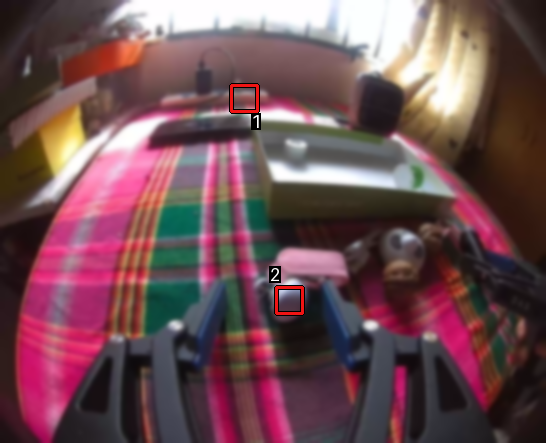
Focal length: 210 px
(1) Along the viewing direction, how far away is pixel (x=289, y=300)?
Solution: 0.105 m
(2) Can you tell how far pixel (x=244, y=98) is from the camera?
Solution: 0.422 m
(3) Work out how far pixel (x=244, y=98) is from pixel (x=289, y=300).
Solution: 0.477 m
